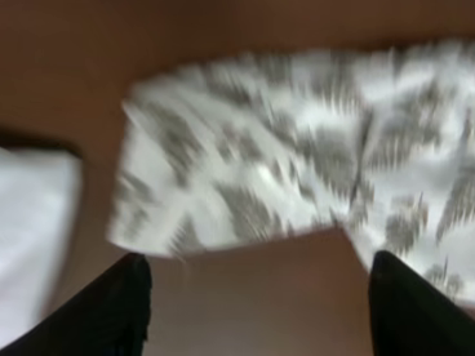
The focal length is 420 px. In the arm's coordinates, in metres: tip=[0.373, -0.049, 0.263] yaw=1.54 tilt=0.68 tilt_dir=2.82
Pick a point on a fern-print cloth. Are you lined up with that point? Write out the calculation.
Fern-print cloth: at (470, 150)
Spot straight below the gripper: (176, 222)
Offset right in the image ≈ 0.274 m
Offset up in the image ≈ 0.069 m
Image right, in the arm's axes = (cos(yaw), sin(yaw)) = (cos(1.54), sin(1.54)) = (0.031, 1.000)
Image up, in the arm's axes = (-sin(yaw), cos(yaw)) = (-1.000, 0.031)
Move = offset right · image right + offset up · image up = 0.274 · (0.031, 1.000) + 0.069 · (-1.000, 0.031) = (-0.061, 0.276) m
Goal = tip + move = (0.373, -0.049) + (-0.061, 0.276) = (0.312, 0.227) m
Distance to move = √((-0.061)² + 0.276²) = 0.283 m
Lined up (within 0.02 m)? 0.283 ≥ 0.02, so no
